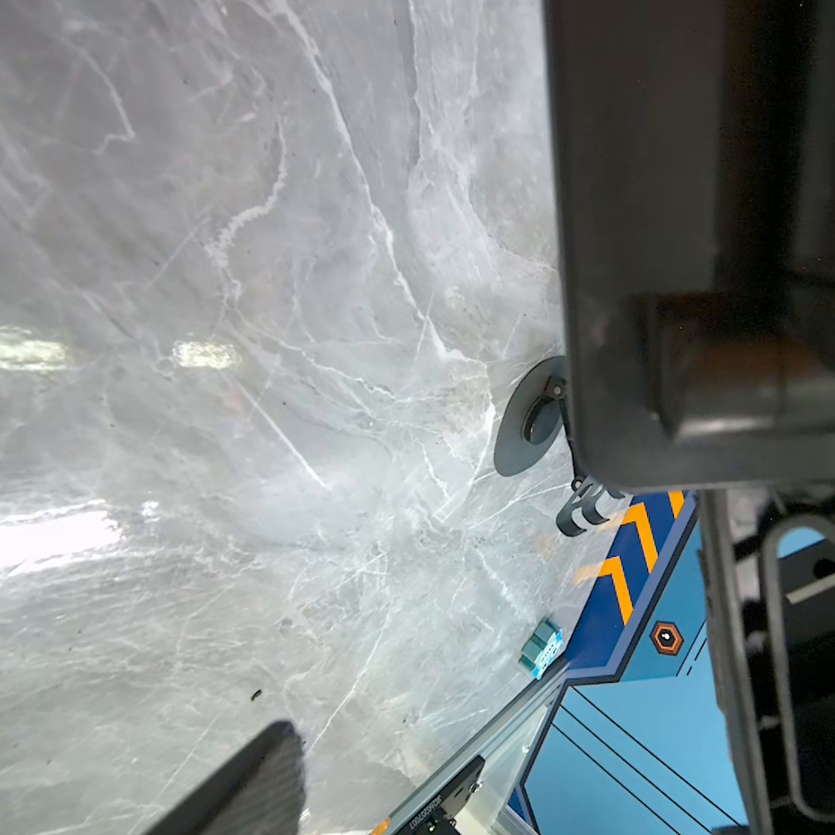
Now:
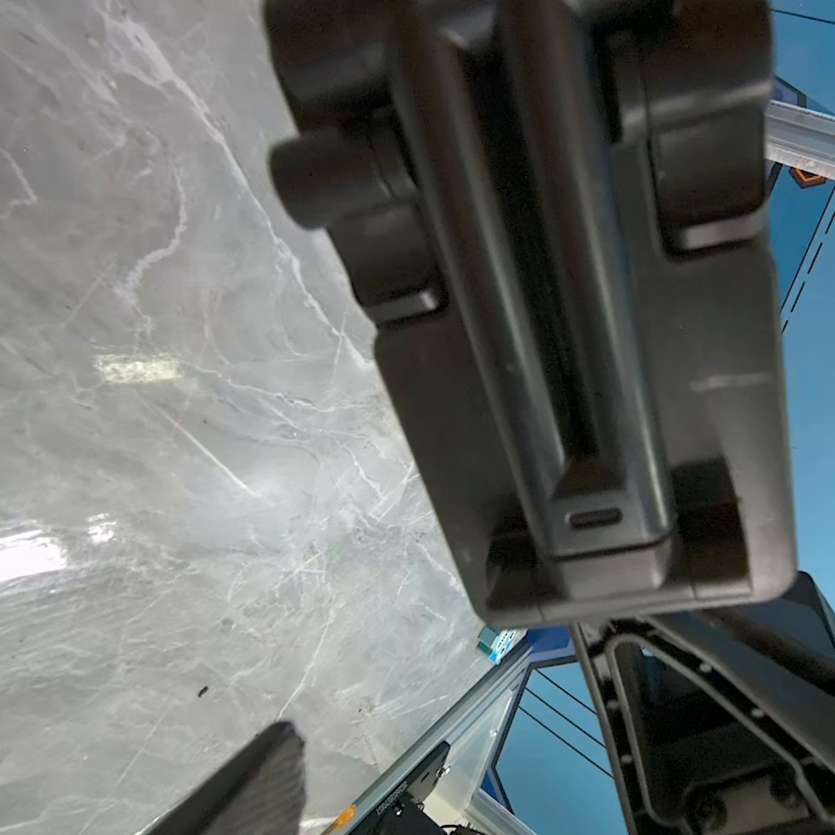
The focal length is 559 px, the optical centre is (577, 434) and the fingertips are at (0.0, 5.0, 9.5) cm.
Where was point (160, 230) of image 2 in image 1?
[258, 185]
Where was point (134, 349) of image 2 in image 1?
[220, 316]
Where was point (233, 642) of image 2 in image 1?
[290, 644]
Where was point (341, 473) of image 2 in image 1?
[411, 470]
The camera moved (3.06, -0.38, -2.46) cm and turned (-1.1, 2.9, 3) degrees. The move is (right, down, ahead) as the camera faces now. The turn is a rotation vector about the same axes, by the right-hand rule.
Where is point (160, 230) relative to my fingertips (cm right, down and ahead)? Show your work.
Match in image 1: (258, 185)
Lens distortion: small
With the camera's turn undone = (258, 185) rotated by (1.1, -2.9, -3) degrees = (203, 182)
Parallax in y = 182 - 230 = -48 px
Pixels from centre = 182 - 434 = -252 px
Depth = (focal length * move down - pixels from centre * move ahead) / parallax = (559 * (-0.38) - (-252) * (-2.46)) / (-48) = (-212.42 - 619.92) / (-48) = -832.34 / (-48) = 17.3 cm
Right of the camera: about -12.9 cm
Down from the camera: about -5.9 cm
Offset = (right, down, depth) - fingertips = (-12.9, -5.9, 17.3) - (0.0, 5.0, 9.5) = (-12.9, -10.9, 7.8) cm
Is that point where the fingertips would close? no
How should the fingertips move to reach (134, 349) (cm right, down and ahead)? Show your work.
Match in image 1: (220, 316)
Lens distortion: small
With the camera's turn undone = (220, 316) rotated by (1.1, -2.9, -3) degrees = (171, 321)
Parallax in x = 171 - 134 = 37 px
Pixels from centre = 171 - 577 = -406 px
Depth = (focal length * move right - pixels from centre * move ahead) / parallax = (559 * 3.06 - (-406) * (-2.46)) / 37 = (1710.54 - 998.76) / 37 = 711.78 / 37 = 19.2 cm
Right of the camera: about -15.2 cm
Down from the camera: about -2.7 cm
Offset = (right, down, depth) - fingertips = (-15.2, -2.7, 19.2) - (0.0, 5.0, 9.5) = (-15.2, -7.7, 9.7) cm
Is that point where the fingertips would close? no
